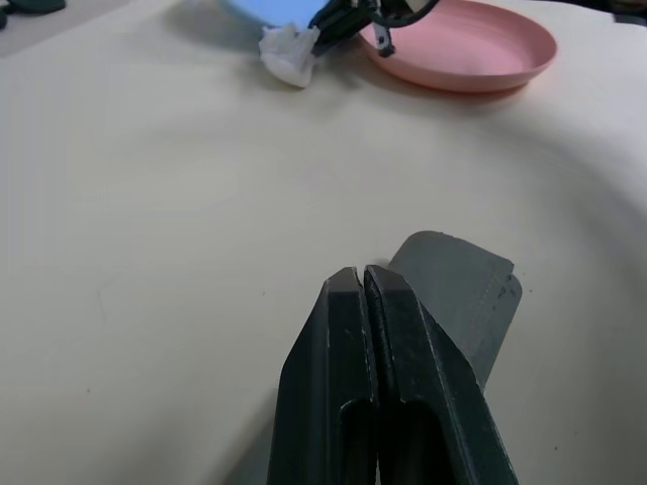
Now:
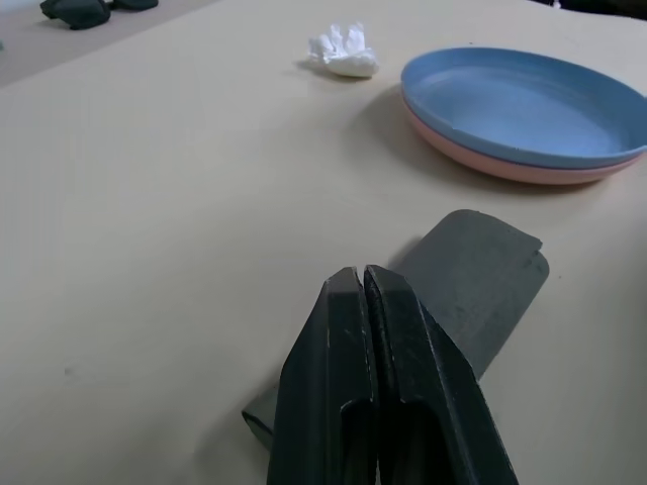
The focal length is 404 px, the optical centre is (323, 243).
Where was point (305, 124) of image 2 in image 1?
[247, 138]
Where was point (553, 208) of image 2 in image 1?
[515, 214]
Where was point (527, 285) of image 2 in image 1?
[503, 312]
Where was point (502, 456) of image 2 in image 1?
on the gripper
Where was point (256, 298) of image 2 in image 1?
[206, 356]
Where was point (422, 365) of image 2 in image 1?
on the gripper
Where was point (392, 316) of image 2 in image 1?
on the gripper
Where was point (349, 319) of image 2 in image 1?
on the gripper
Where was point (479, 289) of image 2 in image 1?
[455, 326]
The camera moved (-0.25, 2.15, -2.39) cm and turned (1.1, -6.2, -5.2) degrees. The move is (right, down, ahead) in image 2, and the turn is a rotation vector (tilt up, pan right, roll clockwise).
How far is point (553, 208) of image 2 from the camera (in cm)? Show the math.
Match in image 1: (515, 214)
Lens distortion: small
With the camera's turn undone = (515, 214) rotated by (-1.1, 6.2, 5.2) degrees = (573, 241)
Disparity in y = 241 - 208 = 33 px
Pixels from centre = 241 - 243 = -2 px
Depth = (focal length * move down - pixels from centre * move ahead) / disparity = (404 * 2.15 - (-2) * (-2.39)) / 33 = (868.6 - 4.78) / 33 = 863.82 / 33 = 26.2 cm
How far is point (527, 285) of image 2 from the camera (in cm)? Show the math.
Match in image 1: (503, 312)
Lens distortion: small
With the camera's turn undone = (503, 312) rotated by (-1.1, 6.2, 5.2) degrees = (551, 343)
Disparity in y = 343 - 285 = 58 px
Pixels from centre = 343 - 243 = 100 px
Depth = (focal length * move down - pixels from centre * move ahead) / disparity = (404 * 2.15 - 100 * (-2.39)) / 58 = (868.6 - (-239)) / 58 = 1107.6 / 58 = 19.1 cm
